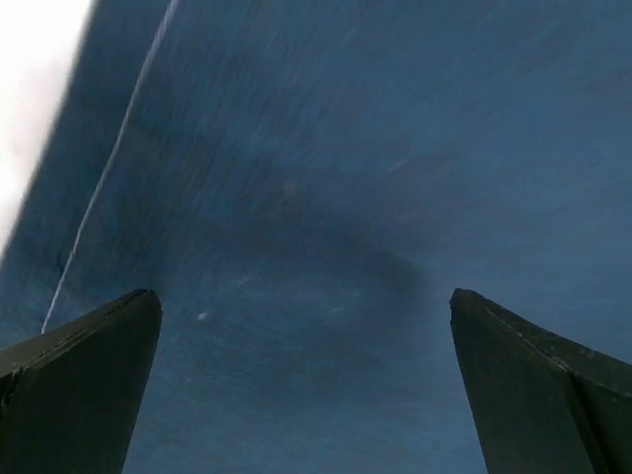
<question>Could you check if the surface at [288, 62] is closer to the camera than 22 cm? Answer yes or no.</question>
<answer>Yes.</answer>
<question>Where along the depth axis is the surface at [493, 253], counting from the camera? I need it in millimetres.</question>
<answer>160 mm.</answer>
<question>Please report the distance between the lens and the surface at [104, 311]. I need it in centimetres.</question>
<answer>12.2 cm.</answer>
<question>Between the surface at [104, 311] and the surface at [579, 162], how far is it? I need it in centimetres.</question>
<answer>14.3 cm.</answer>
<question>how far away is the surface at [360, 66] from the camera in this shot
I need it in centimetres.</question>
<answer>13.9 cm.</answer>
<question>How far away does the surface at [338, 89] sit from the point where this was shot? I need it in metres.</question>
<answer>0.141 m.</answer>
